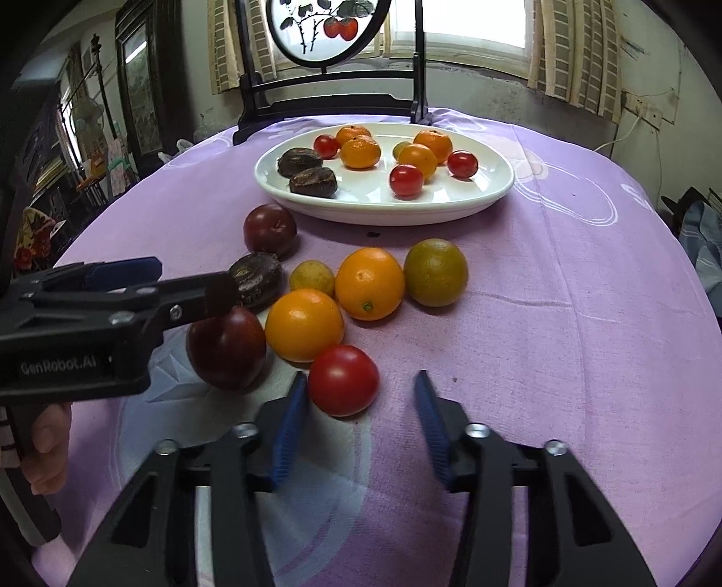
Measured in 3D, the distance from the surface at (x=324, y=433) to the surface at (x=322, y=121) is 51.6 centimeters.
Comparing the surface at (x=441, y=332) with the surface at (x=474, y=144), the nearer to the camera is the surface at (x=441, y=332).
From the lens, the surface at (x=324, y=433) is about 11.5 centimeters away.
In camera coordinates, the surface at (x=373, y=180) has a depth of 25.2 centimeters.
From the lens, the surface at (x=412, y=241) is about 19.6 centimeters away.
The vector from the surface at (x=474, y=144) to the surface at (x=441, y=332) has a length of 25.6 centimeters.
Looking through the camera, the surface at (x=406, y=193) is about 21.5 centimeters away.
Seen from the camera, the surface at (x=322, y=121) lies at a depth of 43.2 centimeters.
